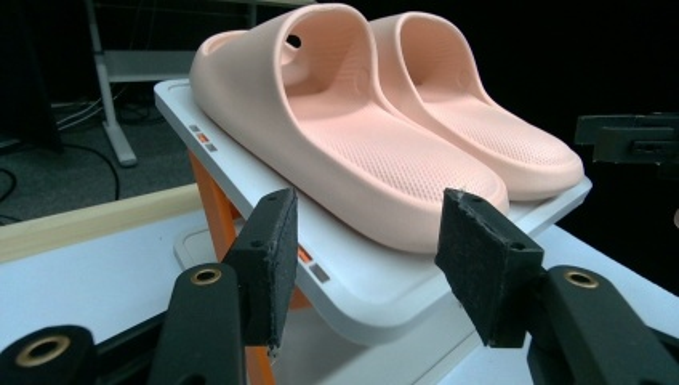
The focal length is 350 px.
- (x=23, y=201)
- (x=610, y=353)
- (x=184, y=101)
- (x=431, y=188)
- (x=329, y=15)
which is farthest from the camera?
(x=23, y=201)

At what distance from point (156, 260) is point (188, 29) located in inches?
74.12

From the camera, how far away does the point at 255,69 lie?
0.19m

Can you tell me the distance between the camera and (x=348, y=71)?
24.5 centimetres

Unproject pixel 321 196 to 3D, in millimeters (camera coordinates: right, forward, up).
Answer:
(-8, 169, -2)

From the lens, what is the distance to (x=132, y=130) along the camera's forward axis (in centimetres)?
180.2

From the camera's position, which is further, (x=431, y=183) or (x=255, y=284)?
(x=431, y=183)

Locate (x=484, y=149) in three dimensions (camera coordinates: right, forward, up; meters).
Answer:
(0.087, 0.206, 0.025)

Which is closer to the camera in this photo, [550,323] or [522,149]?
[550,323]

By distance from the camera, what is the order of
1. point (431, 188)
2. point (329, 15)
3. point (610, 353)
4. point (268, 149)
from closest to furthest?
1. point (610, 353)
2. point (431, 188)
3. point (268, 149)
4. point (329, 15)

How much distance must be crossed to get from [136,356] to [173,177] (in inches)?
65.07

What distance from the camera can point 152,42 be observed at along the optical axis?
5.939ft

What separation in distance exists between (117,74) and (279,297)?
78.49 inches

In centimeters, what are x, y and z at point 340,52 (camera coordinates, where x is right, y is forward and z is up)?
(0.2, 24.4, 9.8)

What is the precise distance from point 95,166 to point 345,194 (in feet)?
5.69

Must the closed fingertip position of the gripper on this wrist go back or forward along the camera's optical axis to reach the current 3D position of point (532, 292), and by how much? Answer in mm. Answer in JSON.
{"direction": "back", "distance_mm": 43}

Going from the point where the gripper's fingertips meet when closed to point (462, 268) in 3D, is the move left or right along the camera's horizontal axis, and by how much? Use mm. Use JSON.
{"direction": "right", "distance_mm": 21}

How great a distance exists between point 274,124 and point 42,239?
0.34 meters

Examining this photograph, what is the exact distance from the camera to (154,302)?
30.4 centimetres

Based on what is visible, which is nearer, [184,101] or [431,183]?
[431,183]

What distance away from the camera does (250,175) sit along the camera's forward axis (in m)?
0.19

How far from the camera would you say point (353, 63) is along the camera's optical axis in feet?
0.79

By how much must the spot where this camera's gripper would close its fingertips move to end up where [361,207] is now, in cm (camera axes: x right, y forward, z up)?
(0.0, 4.3, 0.0)

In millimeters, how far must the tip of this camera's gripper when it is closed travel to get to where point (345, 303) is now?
41

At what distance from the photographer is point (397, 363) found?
0.29 m

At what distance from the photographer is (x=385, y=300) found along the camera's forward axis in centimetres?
13.5

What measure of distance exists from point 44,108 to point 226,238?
1.46m
